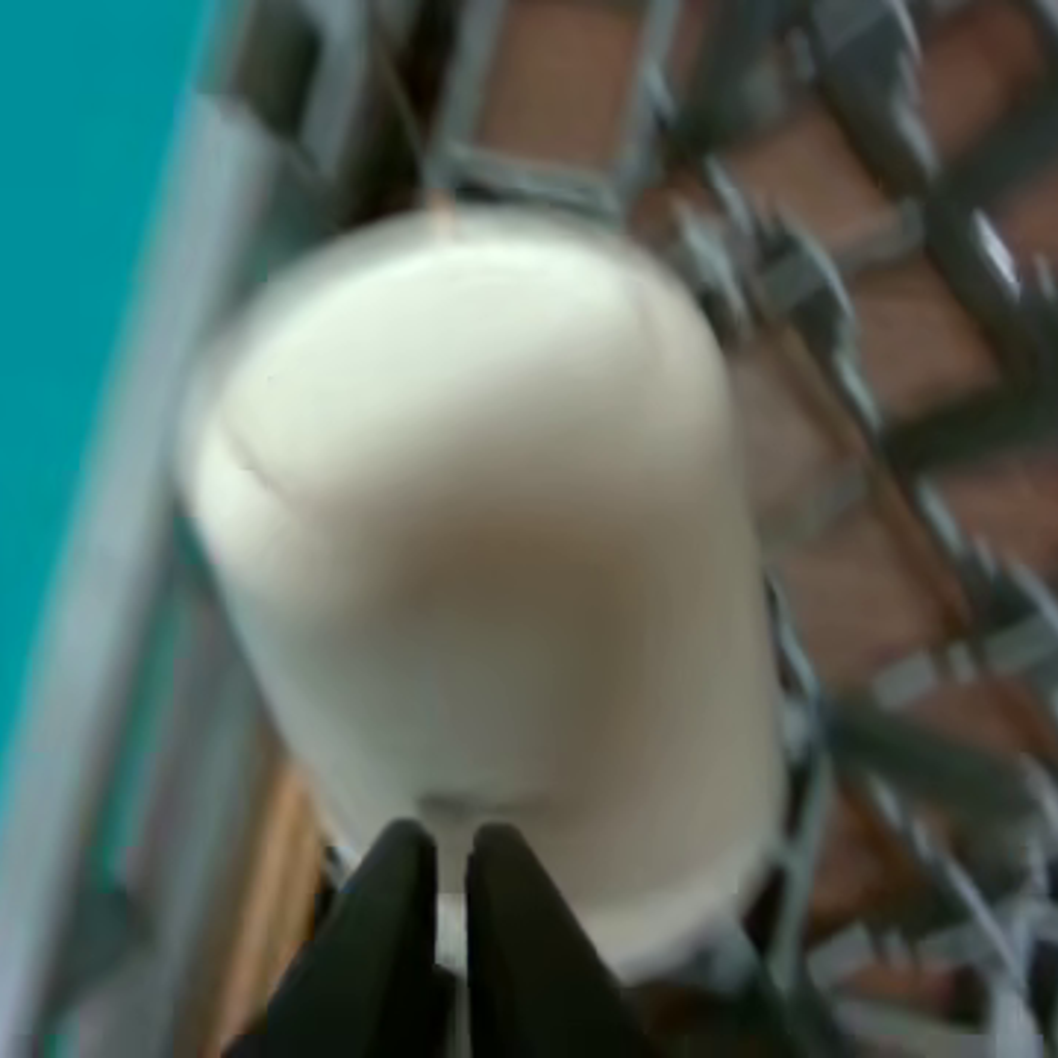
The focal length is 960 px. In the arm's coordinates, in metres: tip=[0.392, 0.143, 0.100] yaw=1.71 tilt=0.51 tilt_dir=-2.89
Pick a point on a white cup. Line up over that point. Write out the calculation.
White cup: at (477, 357)
Spot straight below the gripper: (477, 734)
Offset right in the image ≈ 0.002 m
Offset up in the image ≈ 0.052 m
Image right, in the arm's axes = (cos(yaw), sin(yaw)) = (cos(1.71), sin(1.71)) = (-0.139, 0.990)
Image up, in the arm's axes = (-sin(yaw), cos(yaw)) = (-0.990, -0.139)
Move = offset right × image right + offset up × image up = 0.002 × (-0.139, 0.990) + 0.052 × (-0.990, -0.139) = (-0.052, -0.005) m
Target = tip + move = (0.392, 0.143) + (-0.052, -0.005) = (0.340, 0.138) m
Length of the move = √((-0.052)² + (-0.005)²) = 0.052 m
Already lined up (within 0.02 m)? 0.052 ≥ 0.02, so no
